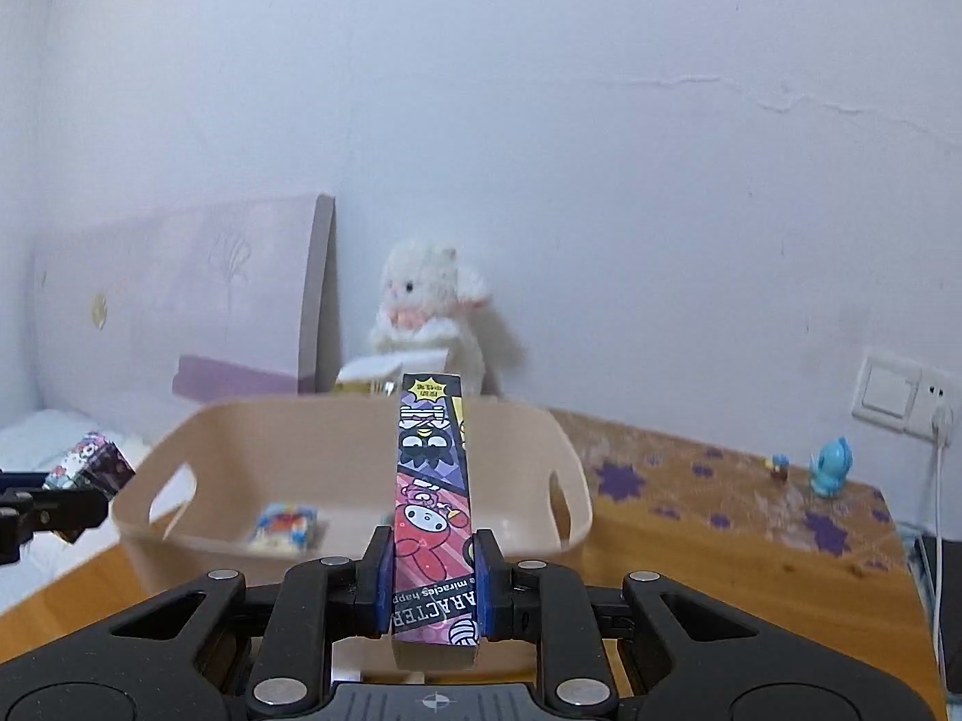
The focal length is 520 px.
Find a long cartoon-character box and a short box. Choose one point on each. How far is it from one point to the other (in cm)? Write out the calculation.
Long cartoon-character box: at (433, 471), depth ≈ 15.0 cm
Short box: at (95, 467), depth ≈ 20.4 cm
Gap in the image plane ≈ 15.9 cm
Depth gap = 20.4 - 15.0 = 5.4 cm
Straight-line distance = sqrt(gap in the image plane^2 + depth gap^2) = sqrt(15.9^2 + 5.4^2) = 16.8 cm
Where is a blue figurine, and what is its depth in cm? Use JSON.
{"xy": [831, 467], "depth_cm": 47.3}
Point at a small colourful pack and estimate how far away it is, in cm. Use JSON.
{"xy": [288, 526], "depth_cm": 42.0}
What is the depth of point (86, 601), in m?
0.348
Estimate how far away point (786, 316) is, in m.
0.506
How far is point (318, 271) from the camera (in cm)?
78.3
